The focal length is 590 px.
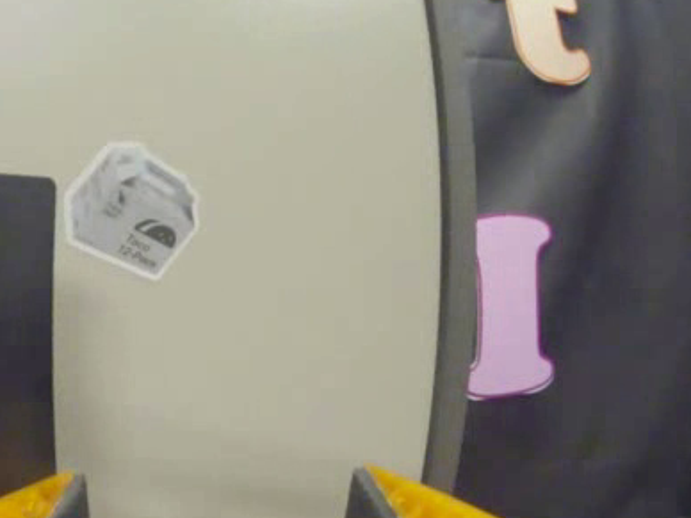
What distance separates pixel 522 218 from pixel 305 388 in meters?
0.696

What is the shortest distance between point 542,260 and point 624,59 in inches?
19.14

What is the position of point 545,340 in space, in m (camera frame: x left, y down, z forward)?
(-0.326, 0.143, 0.865)

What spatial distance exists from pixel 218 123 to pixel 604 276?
32.18 inches

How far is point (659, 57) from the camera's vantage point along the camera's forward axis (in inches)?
37.06

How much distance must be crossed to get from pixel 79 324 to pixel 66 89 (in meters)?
0.120

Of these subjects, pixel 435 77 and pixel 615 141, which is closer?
pixel 435 77

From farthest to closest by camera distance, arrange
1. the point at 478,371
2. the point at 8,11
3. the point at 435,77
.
1. the point at 478,371
2. the point at 435,77
3. the point at 8,11

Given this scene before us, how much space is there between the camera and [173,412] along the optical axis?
0.236 m

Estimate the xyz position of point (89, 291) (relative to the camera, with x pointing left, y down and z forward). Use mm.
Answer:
(107, 16, 224)

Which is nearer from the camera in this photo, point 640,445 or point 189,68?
point 189,68

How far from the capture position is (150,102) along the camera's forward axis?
0.236 m

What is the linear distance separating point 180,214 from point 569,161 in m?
0.808

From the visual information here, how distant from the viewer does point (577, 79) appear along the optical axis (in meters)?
0.914

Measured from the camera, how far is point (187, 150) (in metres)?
0.242

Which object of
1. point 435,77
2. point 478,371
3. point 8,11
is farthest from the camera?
point 478,371

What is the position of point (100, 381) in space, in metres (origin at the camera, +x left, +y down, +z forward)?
(0.103, 0.061, 0.224)

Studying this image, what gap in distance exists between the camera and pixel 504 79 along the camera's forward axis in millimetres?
898

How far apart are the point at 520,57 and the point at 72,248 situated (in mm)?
898

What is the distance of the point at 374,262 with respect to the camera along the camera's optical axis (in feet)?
0.903

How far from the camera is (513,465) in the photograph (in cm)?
84.8

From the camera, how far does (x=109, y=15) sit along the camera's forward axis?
22.9 centimetres

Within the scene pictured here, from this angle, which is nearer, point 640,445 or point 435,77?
point 435,77
